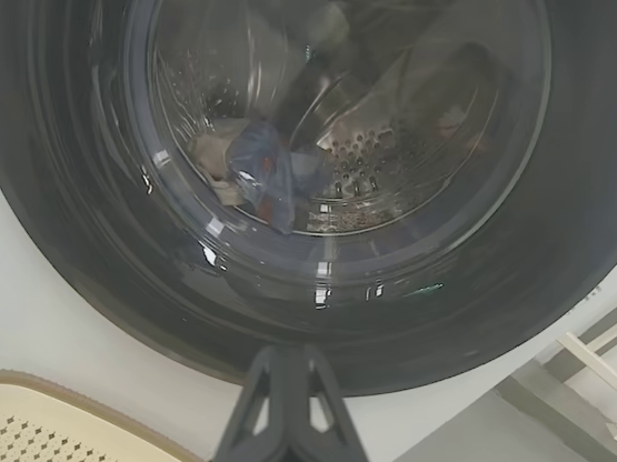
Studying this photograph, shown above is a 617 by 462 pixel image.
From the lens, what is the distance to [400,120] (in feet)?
1.422

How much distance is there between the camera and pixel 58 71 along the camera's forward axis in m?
0.351

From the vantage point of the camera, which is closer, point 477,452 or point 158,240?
point 158,240

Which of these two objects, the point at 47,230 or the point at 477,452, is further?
the point at 477,452

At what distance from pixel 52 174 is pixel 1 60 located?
7.9 centimetres

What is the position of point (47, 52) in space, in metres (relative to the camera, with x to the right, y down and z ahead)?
(-0.165, -0.113, 0.343)

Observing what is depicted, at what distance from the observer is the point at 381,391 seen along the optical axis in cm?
45.3

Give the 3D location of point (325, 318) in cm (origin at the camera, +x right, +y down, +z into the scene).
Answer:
(1.4, 7.3, 43.9)

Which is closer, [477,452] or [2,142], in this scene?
[2,142]

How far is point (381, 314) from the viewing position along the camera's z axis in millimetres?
436

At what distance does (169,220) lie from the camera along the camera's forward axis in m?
0.414

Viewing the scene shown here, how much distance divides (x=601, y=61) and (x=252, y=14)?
237 millimetres

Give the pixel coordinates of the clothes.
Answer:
(260,176)

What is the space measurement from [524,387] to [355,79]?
1.278 m

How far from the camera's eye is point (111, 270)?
0.407m

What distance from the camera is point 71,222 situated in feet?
1.284

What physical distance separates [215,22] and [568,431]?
1554 millimetres

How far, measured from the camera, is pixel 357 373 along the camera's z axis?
17.32 inches
